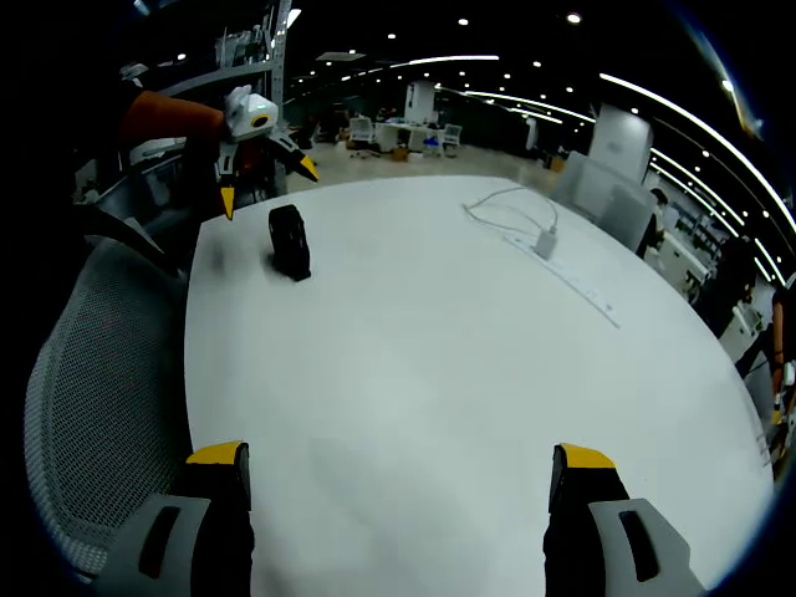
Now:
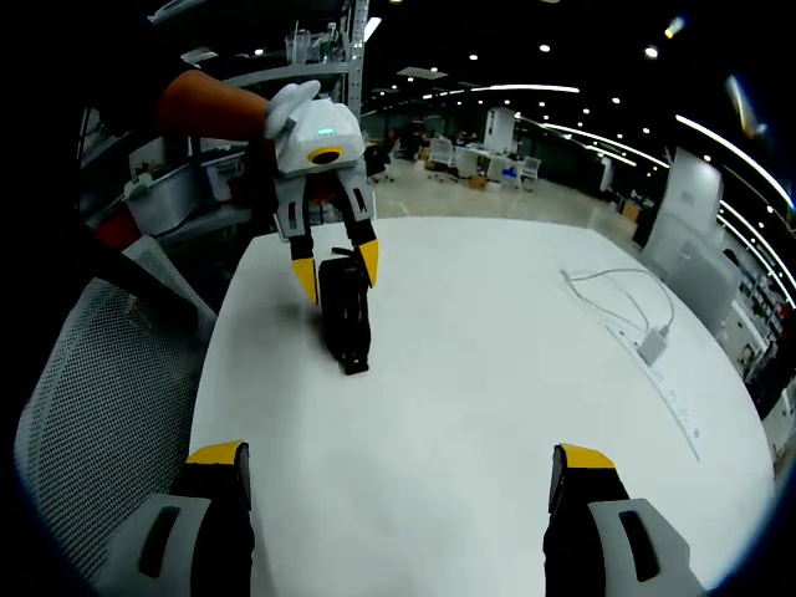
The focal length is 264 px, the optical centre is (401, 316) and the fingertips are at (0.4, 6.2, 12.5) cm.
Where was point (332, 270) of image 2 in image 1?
[280, 212]
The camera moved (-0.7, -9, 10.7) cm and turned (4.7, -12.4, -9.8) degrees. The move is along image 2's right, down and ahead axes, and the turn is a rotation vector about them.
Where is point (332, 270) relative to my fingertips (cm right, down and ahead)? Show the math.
In image 1: (280, 212)
Lens distortion: too large to triangulate
Estimated depth ≈ 23.7 cm
Right of the camera ≈ -6.4 cm
Down from the camera ≈ -4.3 cm
Offset = (right, down, depth) - fingertips = (-6.4, -4.3, 23.7) - (0.4, 6.2, 12.5) = (-6.8, -10.5, 11.2) cm
Would closing now pinch that exact spot? no
